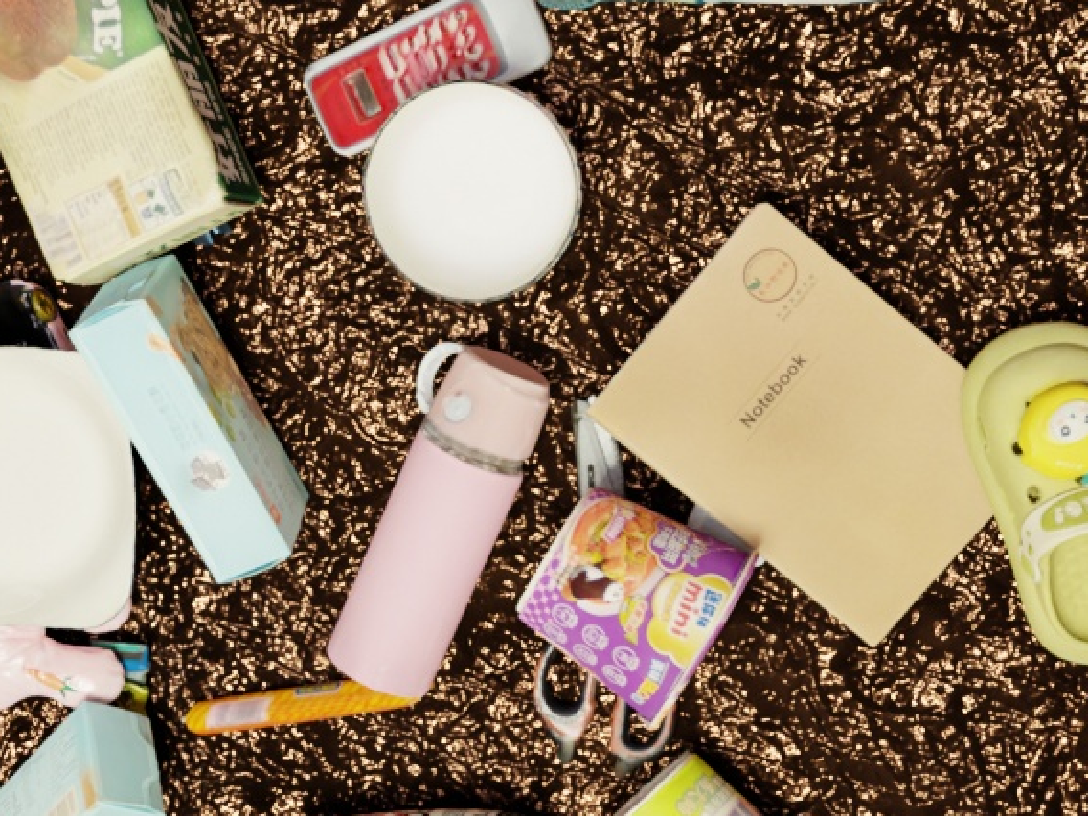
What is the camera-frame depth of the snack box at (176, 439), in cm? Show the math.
Edges: (114, 279), (274, 567)
Actual size across the line of sight: about 18.6 cm
Size in the image = sqrt((274 - 114)^2 + (567 - 279)^2) = 329 px
Focal length: about 1760 px
Distance from the camera = focal length * actual size / size in the image = 1760 * 18.6 / 329 = 99.5 cm
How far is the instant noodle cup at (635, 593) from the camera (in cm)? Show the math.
Edges: (748, 551), (643, 721)
Actual size across the line of sight: about 10.8 cm
Size in the image = sqrt((748 - 643)^2 + (721 - 551)^2) = 200 px
Distance from the camera = focal length * actual size / size in the image = 1760 * 10.8 / 200 = 95.0 cm
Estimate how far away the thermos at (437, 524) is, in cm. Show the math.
Edges: (498, 351), (381, 694)
Actual size across the line of sight: about 20.7 cm
Size in the image = sqrt((498 - 381)^2 + (694 - 351)^2) = 362 px
Distance from the camera = focal length * actual size / size in the image = 1760 * 20.7 / 362 = 100.6 cm
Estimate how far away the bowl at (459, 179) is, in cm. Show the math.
Edges: (472, 82), (472, 303)
Actual size across the line of sight: about 12.0 cm
Size in the image = 303 - 82 = 221 px
Distance from the camera = focal length * actual size / size in the image = 1760 * 12.0 / 221 = 95.6 cm
